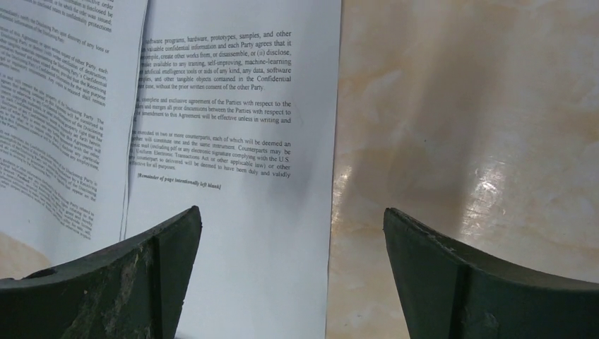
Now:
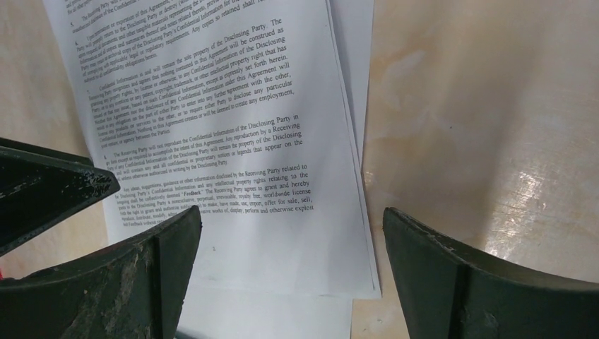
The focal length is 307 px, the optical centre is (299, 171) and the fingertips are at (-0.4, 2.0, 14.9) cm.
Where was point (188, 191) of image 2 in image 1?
[174, 184]
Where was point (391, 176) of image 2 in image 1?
[370, 183]
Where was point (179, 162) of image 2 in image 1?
[169, 154]
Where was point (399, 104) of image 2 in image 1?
[378, 117]
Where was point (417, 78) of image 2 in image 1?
[394, 94]
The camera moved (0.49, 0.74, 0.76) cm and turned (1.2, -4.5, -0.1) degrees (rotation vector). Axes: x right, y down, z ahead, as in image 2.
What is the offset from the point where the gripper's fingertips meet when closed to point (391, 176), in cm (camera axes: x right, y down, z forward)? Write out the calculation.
Match in image 1: (370, 183)
Lens distortion: small
Corrected for the turn = (370, 183) rotated by (-1.2, 4.5, 0.1) degrees = (396, 190)
Shift in y = 190 − 176 = 14 px
Pixels from centre = 190 − 171 = 19 px
Depth = (focal length × move down − pixels from centre × move ahead) ÷ shift = (307 × 0.74 − 19 × 0.76) ÷ 14 = (227.18 − 14.44) ÷ 14 = 212.74 ÷ 14 = 15.2 cm
Right of the camera = (x − centre x) × depth ÷ focal length = (391 − 299) × 15.2 ÷ 307 = 4.6 cm
Down from the camera = (y − centre y) × depth ÷ focal length = (176 − 171) × 15.2 ÷ 307 = 0.2 cm
Offset = (right, down, depth) − fingertips = (4.6, 0.2, 15.2) − (-0.4, 2.0, 14.9) = (5.0, -1.8, 0.3) cm
If I closed now, would that point be between the fingertips? no
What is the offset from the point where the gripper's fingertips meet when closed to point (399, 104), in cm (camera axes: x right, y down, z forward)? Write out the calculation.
Match in image 1: (378, 117)
Lens distortion: small
Corrected for the turn = (378, 117) rotated by (-1.2, 4.5, 0.1) degrees = (404, 123)
Shift in y = 123 − 104 = 19 px
Pixels from centre = 123 − 171 = -48 px
Depth = (focal length × move down − pixels from centre × move ahead) ÷ shift = (307 × 0.74 − (-48) × 0.76) ÷ 19 = (227.18 − (-36.48)) ÷ 19 = 263.66 ÷ 19 = 13.9 cm
Right of the camera = (x − centre x) × depth ÷ focal length = (399 − 299) × 13.9 ÷ 307 = 4.5 cm
Down from the camera = (y − centre y) × depth ÷ focal length = (104 − 171) × 13.9 ÷ 307 = -3.0 cm
Offset = (right, down, depth) − fingertips = (4.5, -3.0, 13.9) − (-0.4, 2.0, 14.9) = (4.9, -5.0, -1.0) cm
If I closed now, would that point be between the fingertips? no
